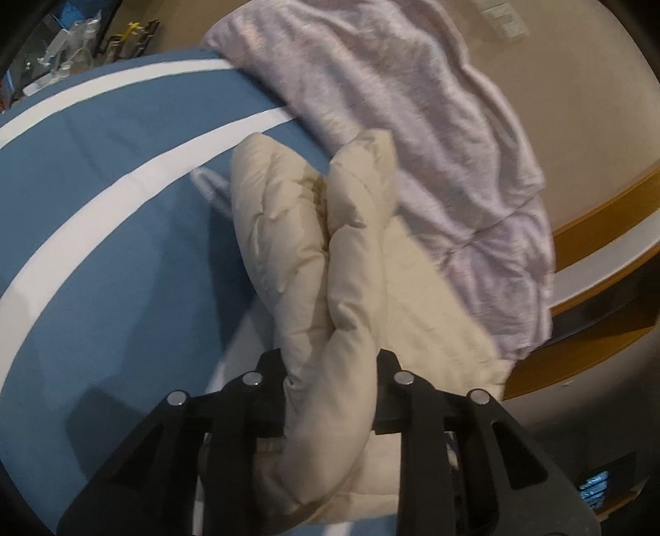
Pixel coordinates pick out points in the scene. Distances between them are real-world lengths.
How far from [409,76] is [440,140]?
12.1cm

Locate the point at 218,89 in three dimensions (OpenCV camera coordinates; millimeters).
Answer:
(-134, -218, 229)

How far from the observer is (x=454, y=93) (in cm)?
30.3

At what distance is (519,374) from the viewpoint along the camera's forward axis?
1377 millimetres

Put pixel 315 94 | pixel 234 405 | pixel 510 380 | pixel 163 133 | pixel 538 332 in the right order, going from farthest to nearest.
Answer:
pixel 510 380
pixel 538 332
pixel 315 94
pixel 163 133
pixel 234 405

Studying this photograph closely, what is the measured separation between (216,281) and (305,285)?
0.088m

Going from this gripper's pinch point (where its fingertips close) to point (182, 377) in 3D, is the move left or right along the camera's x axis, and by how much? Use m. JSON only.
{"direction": "left", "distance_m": 0.081}

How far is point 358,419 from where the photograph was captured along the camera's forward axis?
0.212 ft

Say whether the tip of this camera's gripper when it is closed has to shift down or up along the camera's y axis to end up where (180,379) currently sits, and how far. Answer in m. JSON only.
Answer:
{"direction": "down", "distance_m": 0.026}

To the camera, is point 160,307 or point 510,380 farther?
point 510,380

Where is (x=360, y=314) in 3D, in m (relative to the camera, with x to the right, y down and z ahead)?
(0.011, 0.015, 0.085)

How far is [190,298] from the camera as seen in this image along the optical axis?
0.139 m

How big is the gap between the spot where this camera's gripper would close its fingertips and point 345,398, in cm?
6.3

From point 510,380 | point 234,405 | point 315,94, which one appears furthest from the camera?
point 510,380

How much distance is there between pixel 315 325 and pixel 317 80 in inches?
14.17

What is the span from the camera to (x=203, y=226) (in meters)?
0.164

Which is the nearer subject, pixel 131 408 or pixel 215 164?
pixel 131 408

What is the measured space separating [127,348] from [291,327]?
94mm

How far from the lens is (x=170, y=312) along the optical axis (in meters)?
0.125

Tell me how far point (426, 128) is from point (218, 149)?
0.323 meters

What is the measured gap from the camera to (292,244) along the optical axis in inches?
4.13

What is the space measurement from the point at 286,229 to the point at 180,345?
0.091m

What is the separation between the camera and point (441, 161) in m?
0.370

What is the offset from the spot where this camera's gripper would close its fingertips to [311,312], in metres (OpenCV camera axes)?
(-0.006, -0.018, -0.036)

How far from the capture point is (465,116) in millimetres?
320

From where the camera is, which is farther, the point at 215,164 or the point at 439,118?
the point at 439,118

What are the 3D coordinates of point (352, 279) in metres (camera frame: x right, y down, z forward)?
(0.009, 0.004, 0.090)
